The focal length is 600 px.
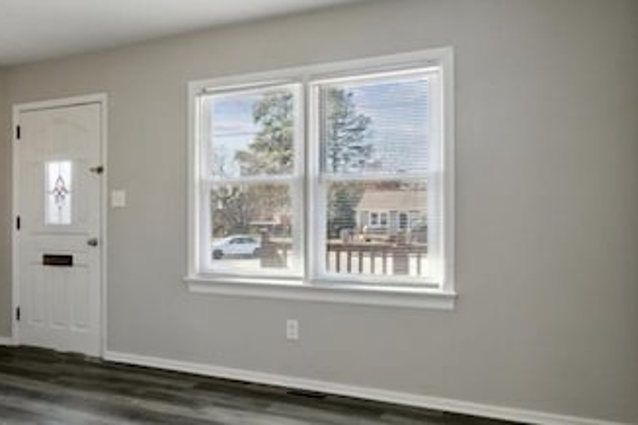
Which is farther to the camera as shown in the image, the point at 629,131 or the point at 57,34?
the point at 57,34

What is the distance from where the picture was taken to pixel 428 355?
3759 mm

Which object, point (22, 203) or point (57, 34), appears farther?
point (22, 203)

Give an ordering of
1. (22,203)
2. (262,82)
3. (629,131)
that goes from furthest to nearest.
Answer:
(22,203) → (262,82) → (629,131)

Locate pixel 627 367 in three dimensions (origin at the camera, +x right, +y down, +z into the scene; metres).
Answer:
(1.54, 0.80, 3.43)

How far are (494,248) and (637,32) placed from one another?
1300mm

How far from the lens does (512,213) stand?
363 cm

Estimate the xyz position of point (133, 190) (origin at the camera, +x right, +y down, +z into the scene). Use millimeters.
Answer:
(-1459, -176, 4549)

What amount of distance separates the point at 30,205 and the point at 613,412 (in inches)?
176

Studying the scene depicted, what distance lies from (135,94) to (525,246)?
2939 millimetres

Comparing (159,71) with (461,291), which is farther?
(159,71)

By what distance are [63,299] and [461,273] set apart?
3186 mm

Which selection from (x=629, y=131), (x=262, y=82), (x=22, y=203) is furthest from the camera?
(x=22, y=203)

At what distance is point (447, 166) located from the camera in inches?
147

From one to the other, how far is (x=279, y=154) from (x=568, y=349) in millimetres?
2066

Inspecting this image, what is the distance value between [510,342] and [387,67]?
1.76m

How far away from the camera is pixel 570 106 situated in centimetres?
353

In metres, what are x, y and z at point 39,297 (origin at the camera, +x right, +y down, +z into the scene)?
(-2.43, 0.74, 4.91)

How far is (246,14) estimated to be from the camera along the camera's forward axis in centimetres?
406

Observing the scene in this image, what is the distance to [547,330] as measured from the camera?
3.56 metres

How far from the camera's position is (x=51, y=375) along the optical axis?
4.09m

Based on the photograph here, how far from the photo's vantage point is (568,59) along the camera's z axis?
3.54 metres

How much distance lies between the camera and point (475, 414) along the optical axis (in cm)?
365
